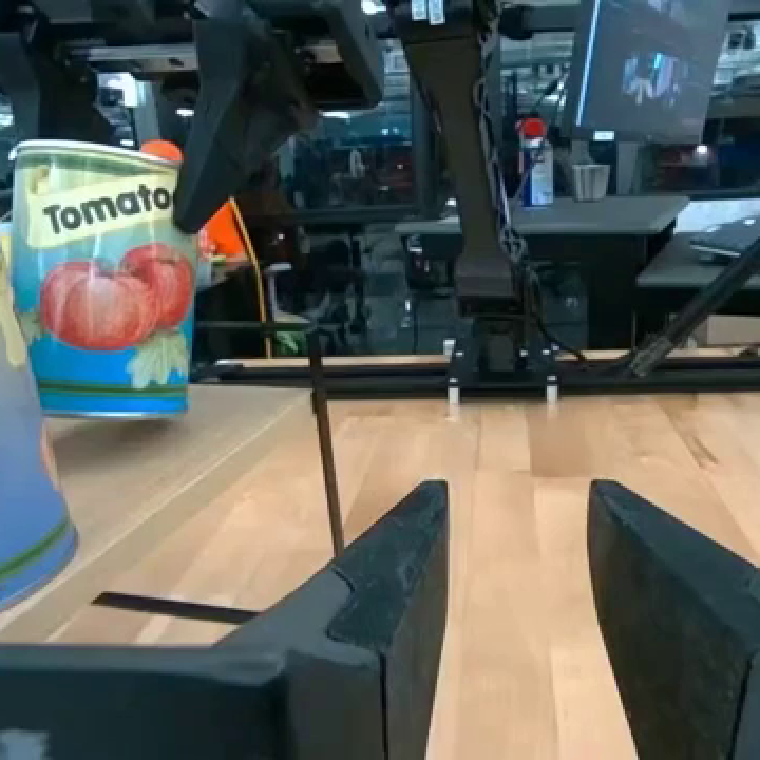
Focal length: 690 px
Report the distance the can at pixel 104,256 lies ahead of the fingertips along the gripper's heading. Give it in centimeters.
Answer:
15.1 centimeters.
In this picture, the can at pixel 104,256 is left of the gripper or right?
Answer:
Left.
